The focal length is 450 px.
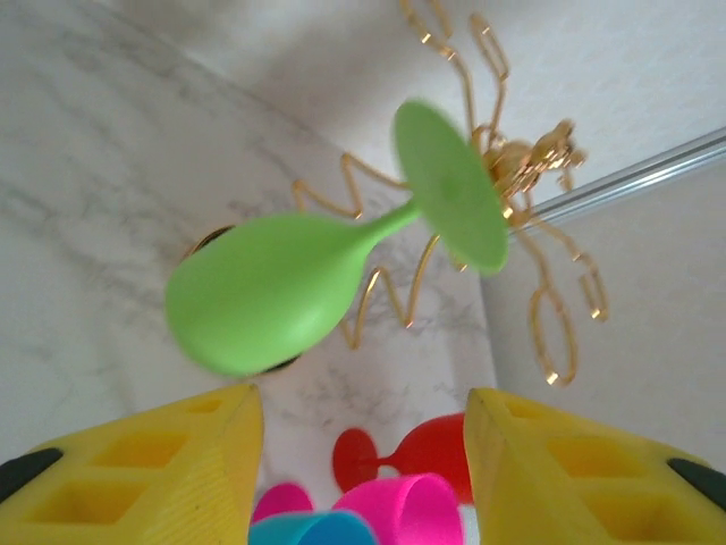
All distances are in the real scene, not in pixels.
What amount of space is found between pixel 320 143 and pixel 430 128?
48.2 cm

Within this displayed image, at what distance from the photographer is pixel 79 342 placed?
33.6 cm

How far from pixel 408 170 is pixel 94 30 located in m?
0.43

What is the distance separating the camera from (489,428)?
78mm

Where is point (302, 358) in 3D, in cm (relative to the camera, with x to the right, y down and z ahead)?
(-6.5, 9.7, 49.1)

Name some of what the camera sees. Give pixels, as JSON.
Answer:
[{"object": "green glass", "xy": [261, 290]}]

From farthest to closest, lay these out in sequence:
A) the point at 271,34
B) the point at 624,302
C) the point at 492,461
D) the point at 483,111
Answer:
the point at 624,302 > the point at 483,111 > the point at 271,34 > the point at 492,461

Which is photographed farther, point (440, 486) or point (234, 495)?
point (440, 486)

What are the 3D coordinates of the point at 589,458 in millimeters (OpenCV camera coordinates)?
(36, 30, 70)

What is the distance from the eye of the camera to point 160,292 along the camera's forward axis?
395mm

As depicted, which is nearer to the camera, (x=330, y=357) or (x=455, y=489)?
(x=455, y=489)

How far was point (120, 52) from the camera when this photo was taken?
440mm

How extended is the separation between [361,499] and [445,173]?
25.7 centimetres

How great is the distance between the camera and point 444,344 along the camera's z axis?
0.71m

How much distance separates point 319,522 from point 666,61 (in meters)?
0.64

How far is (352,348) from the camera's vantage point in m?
0.54

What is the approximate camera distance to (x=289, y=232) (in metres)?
0.21

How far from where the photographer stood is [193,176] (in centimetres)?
45.8
